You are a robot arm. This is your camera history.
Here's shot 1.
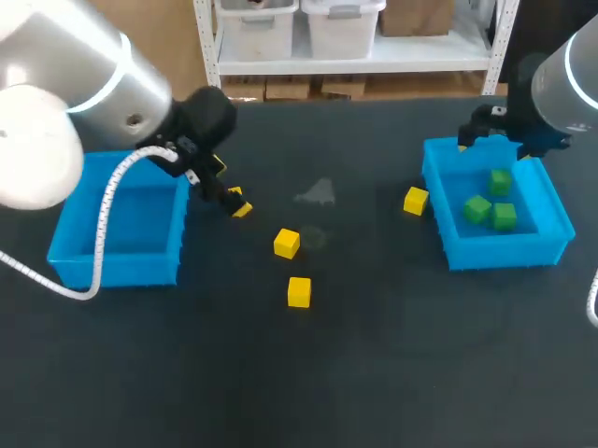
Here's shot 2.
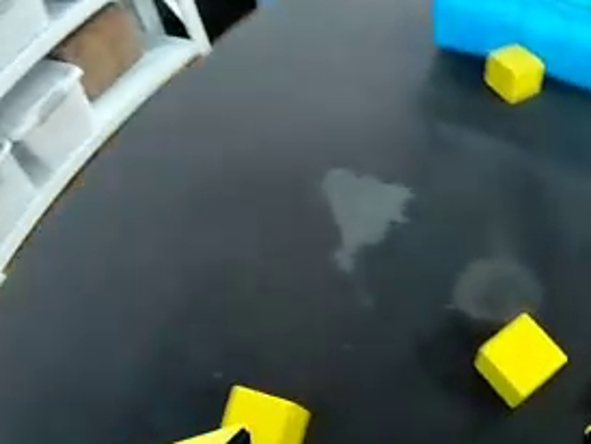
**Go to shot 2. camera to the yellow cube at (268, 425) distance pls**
19.3 cm

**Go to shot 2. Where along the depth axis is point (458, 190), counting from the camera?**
27.5 cm

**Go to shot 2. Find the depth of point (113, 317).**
28.8 cm

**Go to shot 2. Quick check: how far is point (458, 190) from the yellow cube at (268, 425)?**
18.2 cm

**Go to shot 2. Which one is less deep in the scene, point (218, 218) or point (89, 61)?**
Point (218, 218)

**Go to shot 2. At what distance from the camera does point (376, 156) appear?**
30.7 cm

